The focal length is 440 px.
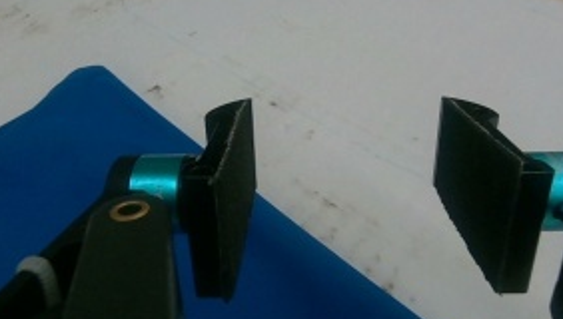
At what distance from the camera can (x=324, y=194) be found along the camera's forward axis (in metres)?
0.212

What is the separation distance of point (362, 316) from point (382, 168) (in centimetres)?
7.8

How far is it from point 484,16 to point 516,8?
2.7 centimetres

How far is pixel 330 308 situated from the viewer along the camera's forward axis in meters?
0.172

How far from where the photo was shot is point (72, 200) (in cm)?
21.5

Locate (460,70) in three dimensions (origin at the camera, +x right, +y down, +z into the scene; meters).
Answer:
(0.111, -0.055, 0.260)

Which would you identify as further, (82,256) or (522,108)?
(522,108)

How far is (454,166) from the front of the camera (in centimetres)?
10.3

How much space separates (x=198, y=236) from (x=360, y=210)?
0.134 m

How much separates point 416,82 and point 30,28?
0.909 feet

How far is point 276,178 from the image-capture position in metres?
0.220

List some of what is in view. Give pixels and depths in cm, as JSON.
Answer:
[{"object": "stained mat", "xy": [330, 28], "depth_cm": 29.7}, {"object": "cloth", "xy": [8, 198], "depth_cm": 22.0}]

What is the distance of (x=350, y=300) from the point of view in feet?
0.566

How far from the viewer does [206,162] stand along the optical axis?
0.280 ft

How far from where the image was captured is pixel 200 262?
3.31 inches

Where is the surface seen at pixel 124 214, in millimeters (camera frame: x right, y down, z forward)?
(-26, 9, 75)

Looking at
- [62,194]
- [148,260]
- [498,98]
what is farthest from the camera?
[498,98]

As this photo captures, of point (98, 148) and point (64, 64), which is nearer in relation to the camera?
point (98, 148)
